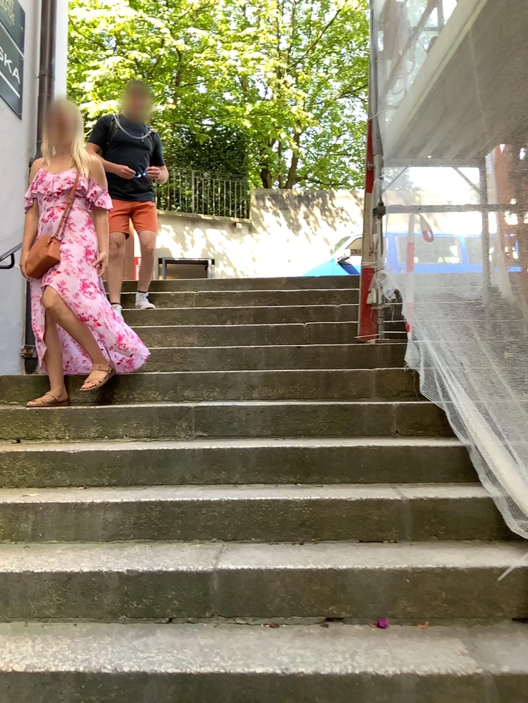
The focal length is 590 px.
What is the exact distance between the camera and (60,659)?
1690mm

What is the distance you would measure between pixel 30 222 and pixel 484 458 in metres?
2.67

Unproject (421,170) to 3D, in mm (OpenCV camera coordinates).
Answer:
(796, -918, 3002)

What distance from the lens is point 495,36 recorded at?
7.02ft

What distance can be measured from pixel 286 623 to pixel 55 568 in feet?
2.60

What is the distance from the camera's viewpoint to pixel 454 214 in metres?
2.59

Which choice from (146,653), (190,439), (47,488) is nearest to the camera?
(146,653)

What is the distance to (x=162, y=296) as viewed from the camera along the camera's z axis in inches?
184

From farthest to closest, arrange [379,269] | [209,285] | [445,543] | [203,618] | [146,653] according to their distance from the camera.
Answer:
[209,285]
[379,269]
[445,543]
[203,618]
[146,653]

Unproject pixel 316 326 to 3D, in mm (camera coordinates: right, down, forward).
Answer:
(354, -157, 4055)

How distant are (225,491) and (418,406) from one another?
1206 millimetres

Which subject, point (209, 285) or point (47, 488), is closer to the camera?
point (47, 488)

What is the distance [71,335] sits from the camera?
10.3ft

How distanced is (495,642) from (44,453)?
1992mm

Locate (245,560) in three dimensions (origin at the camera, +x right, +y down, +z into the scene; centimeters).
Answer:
(-7, 71, 197)

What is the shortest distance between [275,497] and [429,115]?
6.51 ft

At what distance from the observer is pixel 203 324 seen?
4.23m

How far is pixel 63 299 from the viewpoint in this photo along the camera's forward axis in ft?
9.88

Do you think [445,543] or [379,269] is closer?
[445,543]

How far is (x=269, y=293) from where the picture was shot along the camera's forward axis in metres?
4.68

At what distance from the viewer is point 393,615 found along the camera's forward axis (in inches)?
74.9

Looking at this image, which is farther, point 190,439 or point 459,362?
point 190,439

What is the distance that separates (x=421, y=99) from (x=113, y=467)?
2381 millimetres
